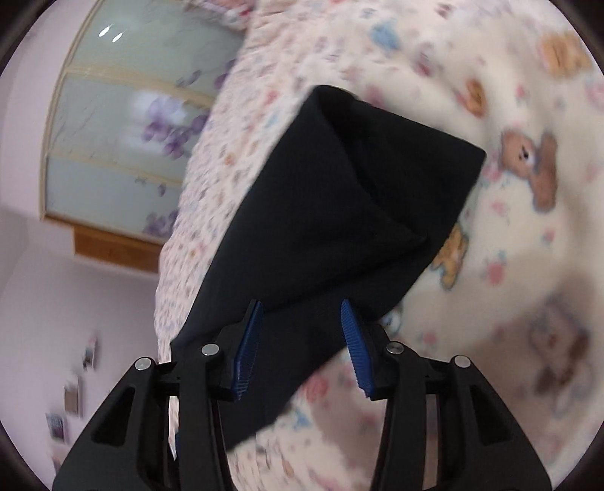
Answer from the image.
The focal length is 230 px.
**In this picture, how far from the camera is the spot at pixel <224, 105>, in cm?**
81.1 cm.

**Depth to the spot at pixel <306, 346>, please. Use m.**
0.160 m.

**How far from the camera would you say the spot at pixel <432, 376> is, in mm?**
62 mm.

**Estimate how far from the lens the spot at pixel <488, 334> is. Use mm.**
74 mm.

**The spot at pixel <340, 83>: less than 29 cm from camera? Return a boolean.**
True

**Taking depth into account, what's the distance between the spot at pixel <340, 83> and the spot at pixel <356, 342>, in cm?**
22.3 cm.

